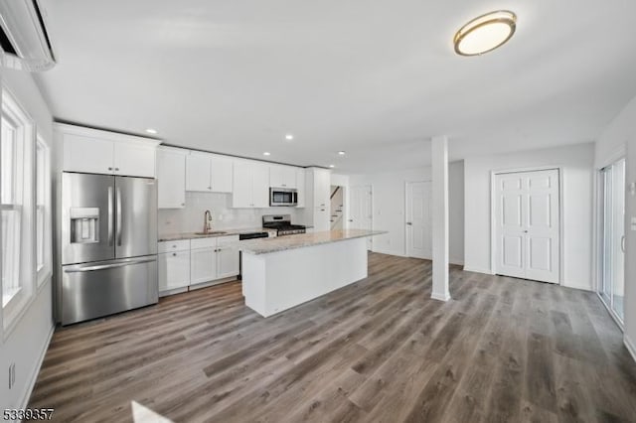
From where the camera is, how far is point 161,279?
370 centimetres

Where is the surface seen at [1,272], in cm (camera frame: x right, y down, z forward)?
(-172, 33, 135)

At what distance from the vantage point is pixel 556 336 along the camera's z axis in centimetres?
262

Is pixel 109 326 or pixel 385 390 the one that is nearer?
pixel 385 390

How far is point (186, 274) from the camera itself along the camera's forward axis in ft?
12.9

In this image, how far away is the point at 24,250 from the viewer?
1969mm

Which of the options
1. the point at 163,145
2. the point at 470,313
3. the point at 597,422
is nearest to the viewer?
the point at 597,422

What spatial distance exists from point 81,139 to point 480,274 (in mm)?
6697

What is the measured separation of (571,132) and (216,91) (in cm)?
458

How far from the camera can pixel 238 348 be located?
241 centimetres

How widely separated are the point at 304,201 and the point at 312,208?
0.32 m

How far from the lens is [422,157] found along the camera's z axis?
16.6 feet

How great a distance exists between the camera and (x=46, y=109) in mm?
2459

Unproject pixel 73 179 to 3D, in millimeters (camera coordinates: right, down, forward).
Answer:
(-2827, -373, 2875)

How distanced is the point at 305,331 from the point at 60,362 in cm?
219

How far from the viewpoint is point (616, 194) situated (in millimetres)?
3287

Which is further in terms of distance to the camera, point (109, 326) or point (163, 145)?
point (163, 145)

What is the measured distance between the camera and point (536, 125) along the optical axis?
3.12m

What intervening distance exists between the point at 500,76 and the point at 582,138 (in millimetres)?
3139

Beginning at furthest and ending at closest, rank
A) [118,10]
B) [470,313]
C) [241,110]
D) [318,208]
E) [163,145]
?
[318,208] → [163,145] → [470,313] → [241,110] → [118,10]

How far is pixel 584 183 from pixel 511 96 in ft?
10.6

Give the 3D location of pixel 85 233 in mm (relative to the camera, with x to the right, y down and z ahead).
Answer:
(-2754, 265, 2957)

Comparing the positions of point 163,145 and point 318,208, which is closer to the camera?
point 163,145
